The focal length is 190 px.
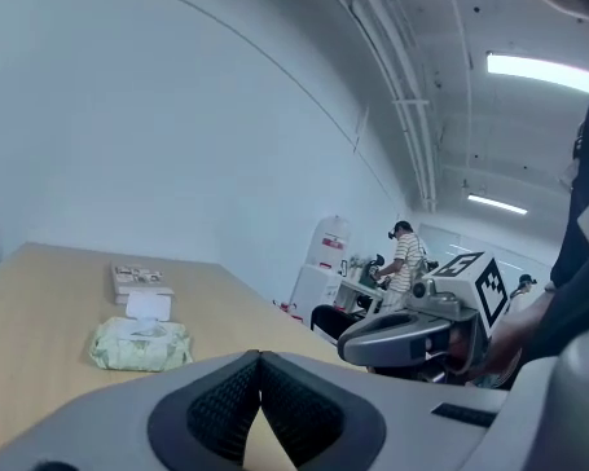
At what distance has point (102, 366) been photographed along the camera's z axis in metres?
0.185

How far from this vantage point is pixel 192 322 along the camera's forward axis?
0.449 metres

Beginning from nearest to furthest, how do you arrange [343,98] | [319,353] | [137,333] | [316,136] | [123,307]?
[137,333], [123,307], [319,353], [316,136], [343,98]

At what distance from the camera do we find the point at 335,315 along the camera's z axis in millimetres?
953

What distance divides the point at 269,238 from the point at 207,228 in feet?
1.635

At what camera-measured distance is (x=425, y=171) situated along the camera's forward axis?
3.161 m

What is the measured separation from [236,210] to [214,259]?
32.9 cm

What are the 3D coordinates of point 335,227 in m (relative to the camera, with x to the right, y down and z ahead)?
(0.368, -0.077, 1.758)

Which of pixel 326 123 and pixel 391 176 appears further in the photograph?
pixel 391 176

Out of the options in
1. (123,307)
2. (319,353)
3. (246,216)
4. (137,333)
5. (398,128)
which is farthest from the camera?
(398,128)

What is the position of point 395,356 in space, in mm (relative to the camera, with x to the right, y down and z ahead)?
(95, 106, 152)

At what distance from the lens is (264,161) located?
4.063ft

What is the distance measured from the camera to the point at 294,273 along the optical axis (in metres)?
1.739

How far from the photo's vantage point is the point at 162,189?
0.801 metres

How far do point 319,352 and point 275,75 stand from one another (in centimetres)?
158.4

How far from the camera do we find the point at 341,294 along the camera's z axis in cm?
255.0

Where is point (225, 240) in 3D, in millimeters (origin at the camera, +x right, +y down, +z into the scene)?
(-412, 23, 1130)

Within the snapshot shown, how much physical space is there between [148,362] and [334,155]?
196.8 cm

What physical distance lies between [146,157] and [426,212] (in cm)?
588.1

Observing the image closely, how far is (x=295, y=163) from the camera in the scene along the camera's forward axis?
1459 mm

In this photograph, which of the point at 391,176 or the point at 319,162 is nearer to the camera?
the point at 319,162

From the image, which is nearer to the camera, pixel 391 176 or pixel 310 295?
pixel 310 295

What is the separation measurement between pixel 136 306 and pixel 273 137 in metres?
1.260
